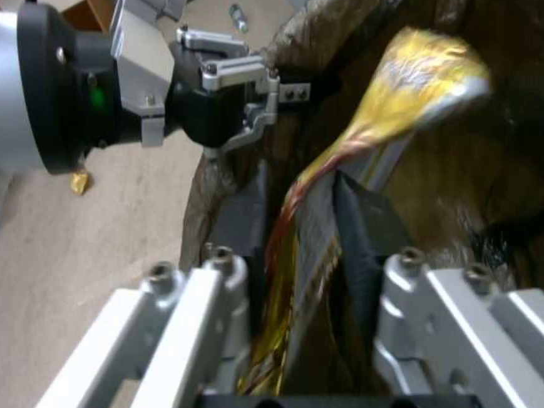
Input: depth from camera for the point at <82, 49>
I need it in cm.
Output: 17.3
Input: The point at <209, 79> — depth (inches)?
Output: 7.1
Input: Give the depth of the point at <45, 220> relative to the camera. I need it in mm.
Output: 1121
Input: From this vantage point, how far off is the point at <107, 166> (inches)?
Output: 46.0
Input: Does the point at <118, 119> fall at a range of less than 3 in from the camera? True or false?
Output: false
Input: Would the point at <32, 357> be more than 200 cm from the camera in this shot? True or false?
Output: false
